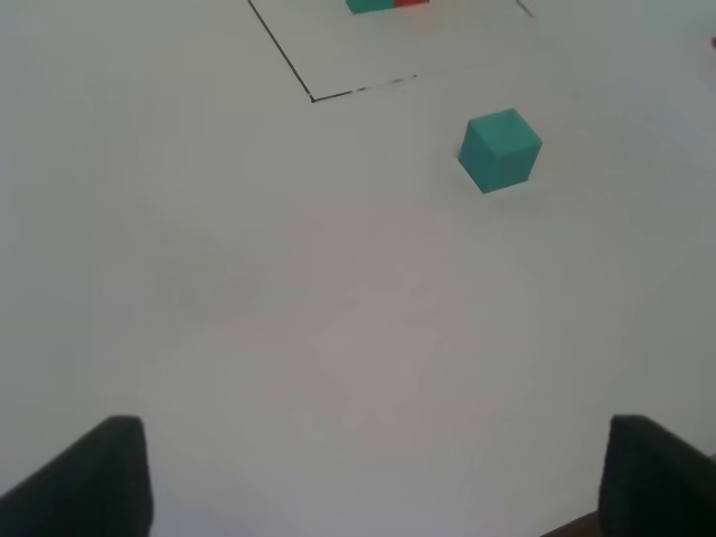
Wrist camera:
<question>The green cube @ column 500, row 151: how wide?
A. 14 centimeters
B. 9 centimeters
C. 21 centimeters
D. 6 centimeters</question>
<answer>D.</answer>
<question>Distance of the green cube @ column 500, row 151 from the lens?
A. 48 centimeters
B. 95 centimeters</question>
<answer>A.</answer>
